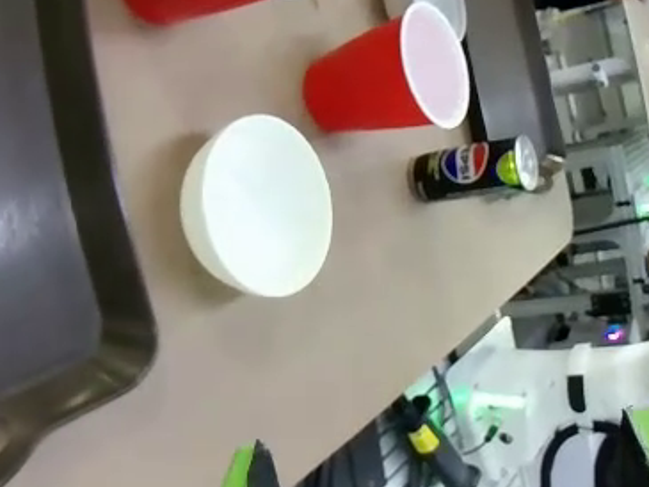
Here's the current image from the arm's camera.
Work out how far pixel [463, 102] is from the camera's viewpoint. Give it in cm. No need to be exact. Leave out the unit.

48

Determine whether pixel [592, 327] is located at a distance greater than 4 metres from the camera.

no

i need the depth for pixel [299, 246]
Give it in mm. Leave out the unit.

411

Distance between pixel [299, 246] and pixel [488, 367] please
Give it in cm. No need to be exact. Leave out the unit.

64

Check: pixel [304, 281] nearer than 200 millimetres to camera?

no

